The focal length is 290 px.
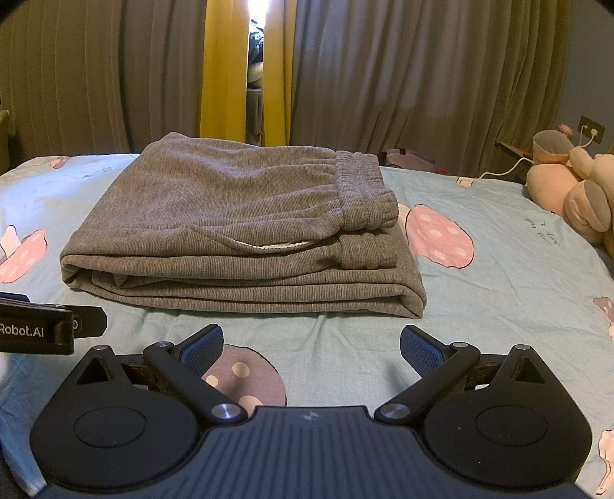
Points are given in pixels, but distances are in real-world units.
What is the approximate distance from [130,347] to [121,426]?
188mm

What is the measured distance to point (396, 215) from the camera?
0.789ft

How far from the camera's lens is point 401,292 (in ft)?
0.753

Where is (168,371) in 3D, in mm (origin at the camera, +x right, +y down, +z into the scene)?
(-38, 30, 65)

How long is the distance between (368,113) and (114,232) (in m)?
1.152

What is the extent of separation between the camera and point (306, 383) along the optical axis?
0.189m

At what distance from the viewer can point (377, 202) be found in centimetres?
23.7

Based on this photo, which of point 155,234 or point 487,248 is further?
point 487,248

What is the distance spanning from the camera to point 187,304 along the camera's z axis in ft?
0.714

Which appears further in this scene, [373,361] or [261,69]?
[261,69]

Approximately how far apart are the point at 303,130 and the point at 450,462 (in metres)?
1.218

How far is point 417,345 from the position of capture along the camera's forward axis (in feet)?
0.379

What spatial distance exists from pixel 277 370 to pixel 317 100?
1113 mm

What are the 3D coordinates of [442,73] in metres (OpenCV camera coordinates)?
(0.595, -0.839, 0.998)

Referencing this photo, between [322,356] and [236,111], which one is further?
[236,111]

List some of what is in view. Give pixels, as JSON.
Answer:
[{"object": "white cable", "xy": [500, 174]}]

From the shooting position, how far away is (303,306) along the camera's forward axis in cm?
22.8

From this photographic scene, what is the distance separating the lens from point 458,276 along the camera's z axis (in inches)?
11.48
